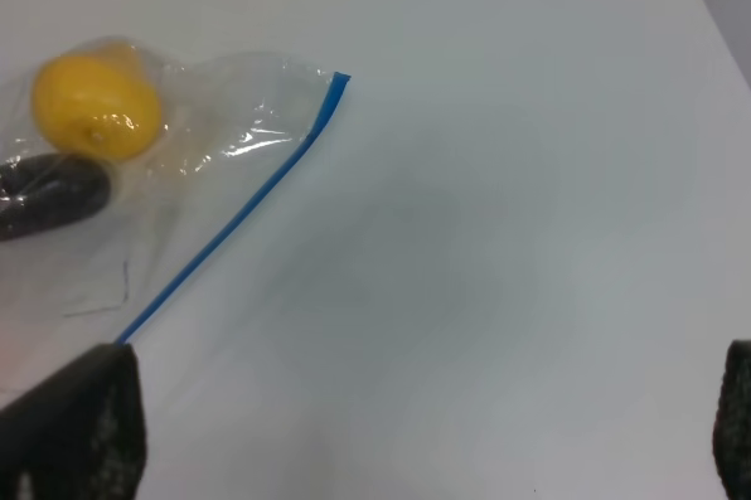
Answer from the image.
Looking through the camera, the eggplant at (45, 194) is about 50 cm away.
The straight-line distance between the gripper tips and the zipper strip at (238, 218) is 38 cm.
Projected onto the approach axis, the distance from the fingertips to the bag at (188, 166) comes to 39 cm.
To be in line with the bag at (188, 166), the fingertips should slide 15 cm left.
Horizontally, the eggplant at (45, 194) is offset from the gripper to the left.
